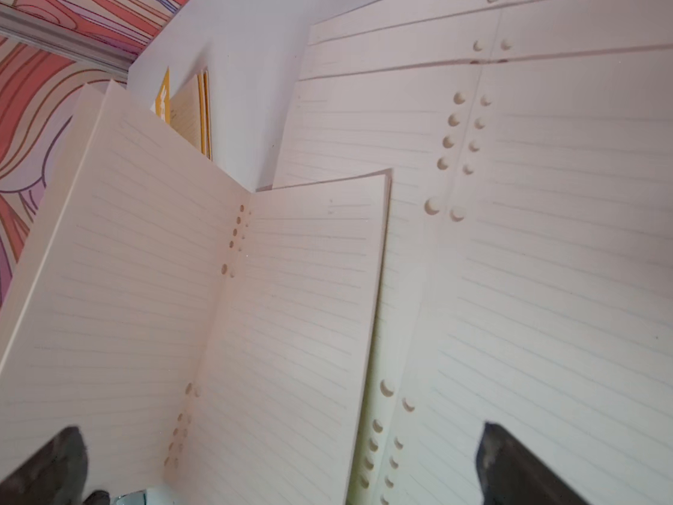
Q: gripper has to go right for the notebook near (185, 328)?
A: nope
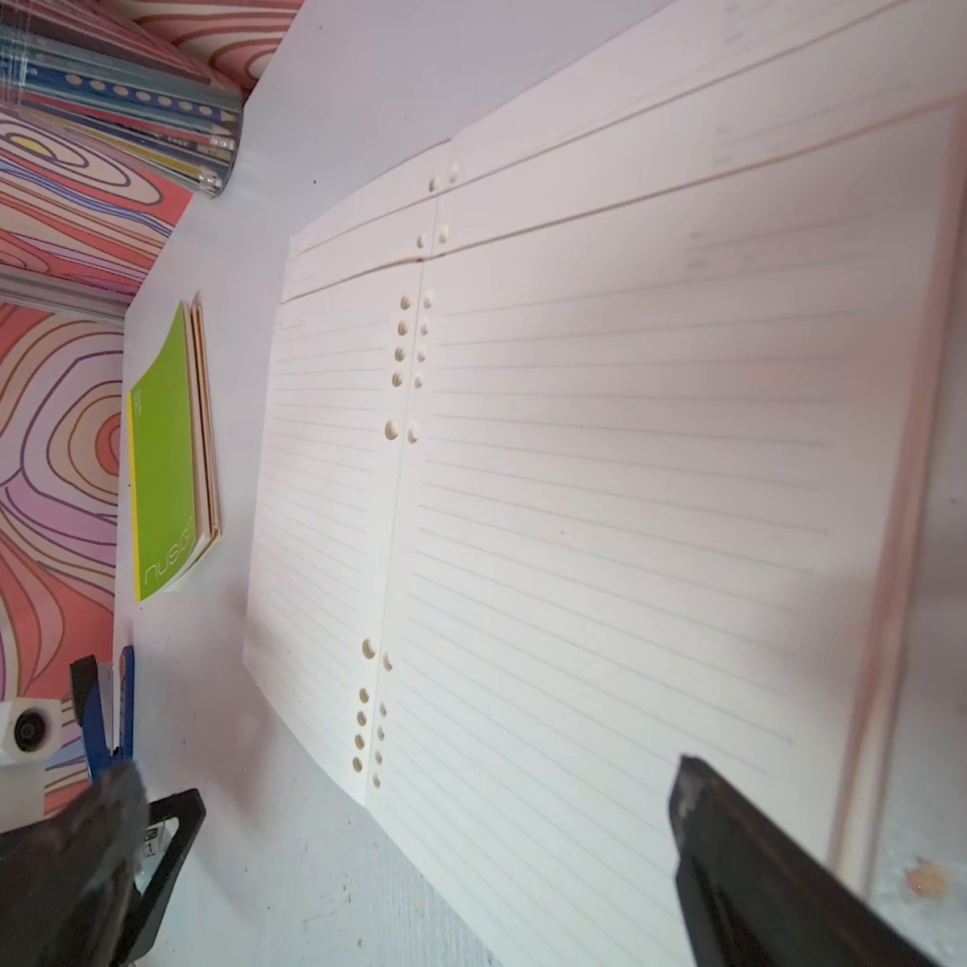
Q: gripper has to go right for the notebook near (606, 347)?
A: yep
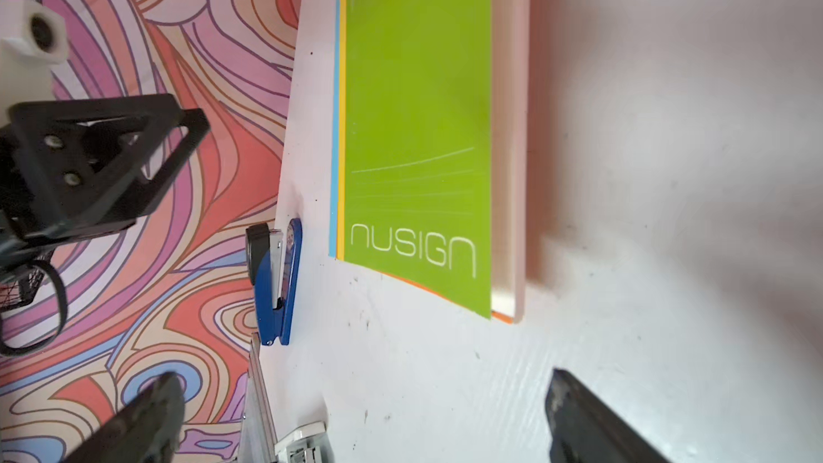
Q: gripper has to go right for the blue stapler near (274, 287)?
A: nope
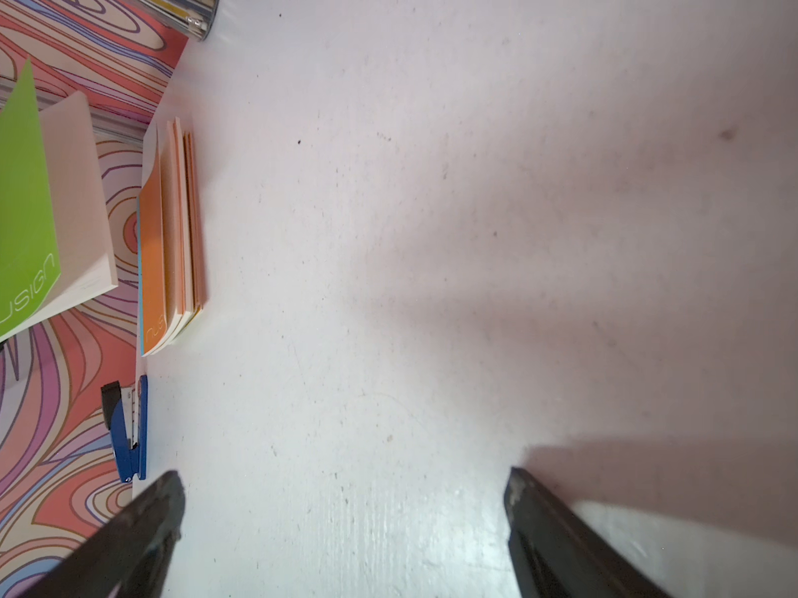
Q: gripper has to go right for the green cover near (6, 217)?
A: nope
